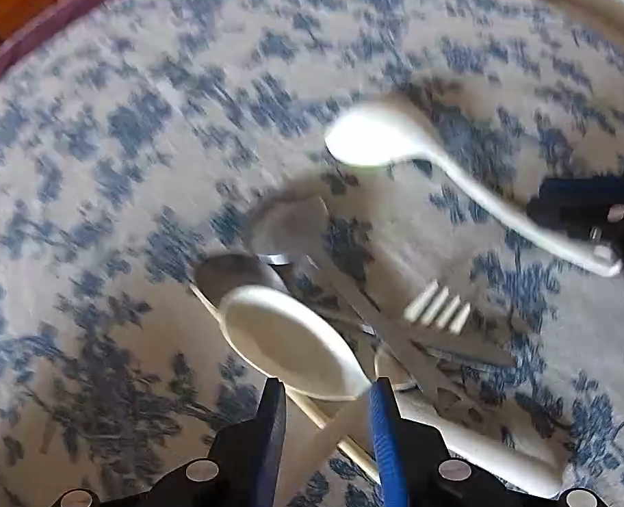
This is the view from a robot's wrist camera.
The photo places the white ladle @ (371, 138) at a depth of two hundred nine millimetres.
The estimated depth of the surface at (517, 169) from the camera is two hundred nine millimetres.
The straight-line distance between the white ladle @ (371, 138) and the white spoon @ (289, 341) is one hundred eleven millimetres.
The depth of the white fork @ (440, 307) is one hundred seventy-seven millimetres.
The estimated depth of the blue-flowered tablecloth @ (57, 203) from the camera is two hundred forty-three millimetres.
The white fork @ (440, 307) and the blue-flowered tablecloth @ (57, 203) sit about two hundred forty-three millimetres from each other.
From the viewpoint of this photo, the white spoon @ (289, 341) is one hundred sixty-eight millimetres away.
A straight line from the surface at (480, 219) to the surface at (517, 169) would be forty-four millimetres long.
